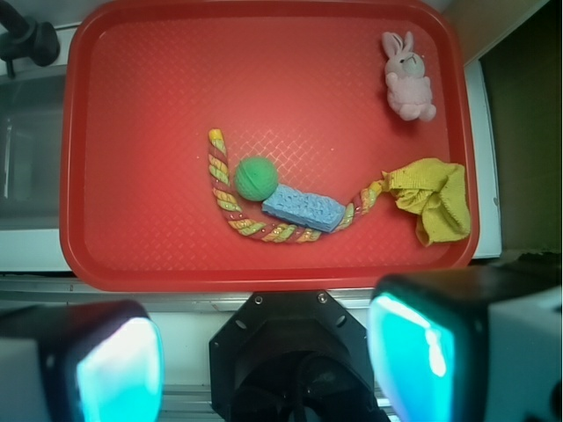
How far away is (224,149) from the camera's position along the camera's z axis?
0.29 meters

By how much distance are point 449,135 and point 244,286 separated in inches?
10.29

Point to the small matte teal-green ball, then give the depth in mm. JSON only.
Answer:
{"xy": [256, 178], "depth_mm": 261}

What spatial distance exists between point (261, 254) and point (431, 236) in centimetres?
16.5

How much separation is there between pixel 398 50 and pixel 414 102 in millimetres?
61

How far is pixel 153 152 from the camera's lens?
0.29m

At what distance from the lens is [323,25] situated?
299 mm

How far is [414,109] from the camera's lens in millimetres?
278

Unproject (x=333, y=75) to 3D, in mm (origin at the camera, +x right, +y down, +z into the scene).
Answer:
(69, -146, 297)

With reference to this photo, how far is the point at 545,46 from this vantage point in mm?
222

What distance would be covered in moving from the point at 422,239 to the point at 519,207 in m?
0.11

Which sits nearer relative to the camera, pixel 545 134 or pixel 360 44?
pixel 545 134

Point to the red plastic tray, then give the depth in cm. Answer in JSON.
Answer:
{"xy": [142, 79], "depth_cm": 29.1}

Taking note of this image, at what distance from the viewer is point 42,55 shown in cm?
28.2

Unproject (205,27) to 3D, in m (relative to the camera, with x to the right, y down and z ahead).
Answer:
(-0.065, -0.198, 0.296)

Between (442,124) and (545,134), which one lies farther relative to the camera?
(442,124)

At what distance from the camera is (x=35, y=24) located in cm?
26.8

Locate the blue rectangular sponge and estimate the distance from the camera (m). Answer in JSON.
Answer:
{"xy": [303, 210], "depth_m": 0.263}

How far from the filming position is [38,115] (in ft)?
0.94
